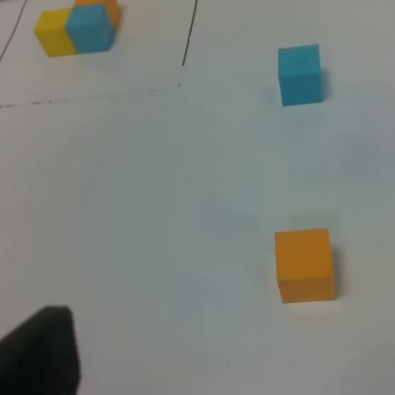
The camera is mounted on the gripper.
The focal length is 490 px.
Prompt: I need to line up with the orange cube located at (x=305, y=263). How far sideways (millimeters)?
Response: For the orange cube located at (x=305, y=263): 49 mm right.

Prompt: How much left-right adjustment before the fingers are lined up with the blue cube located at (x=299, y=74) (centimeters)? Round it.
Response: Best guess: 6 cm right.

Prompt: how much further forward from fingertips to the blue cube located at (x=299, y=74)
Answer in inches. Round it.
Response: Around 15 in forward.

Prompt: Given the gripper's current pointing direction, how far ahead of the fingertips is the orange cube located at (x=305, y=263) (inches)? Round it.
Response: The orange cube located at (x=305, y=263): 8 in.

